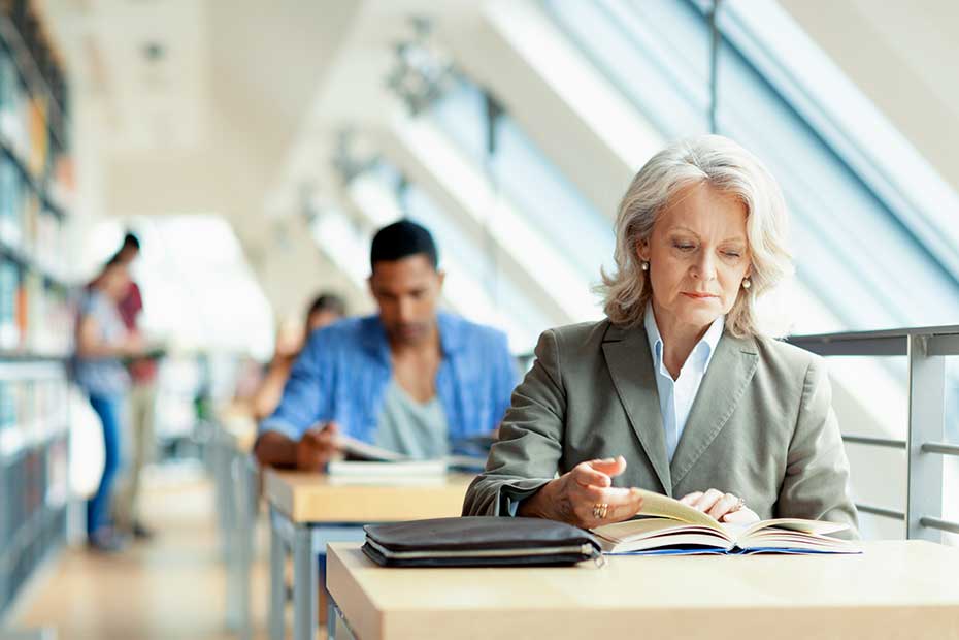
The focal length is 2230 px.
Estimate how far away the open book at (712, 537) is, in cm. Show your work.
Endpoints: (591, 530), (849, 528)
Real size ≈ 35.2 cm
Size in pixels = √((849 - 591)² + (530 - 528)²) = 258 px
Distance = focal length · real size / size in pixels = 2230 · 35.2 / 258 = 304.2 cm
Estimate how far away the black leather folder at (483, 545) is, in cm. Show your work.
Endpoints: (362, 545), (597, 542)
Real size ≈ 30.3 cm
Size in pixels = √((597 - 362)² + (545 - 542)²) = 235 px
Distance = focal length · real size / size in pixels = 2230 · 30.3 / 235 = 287.5 cm
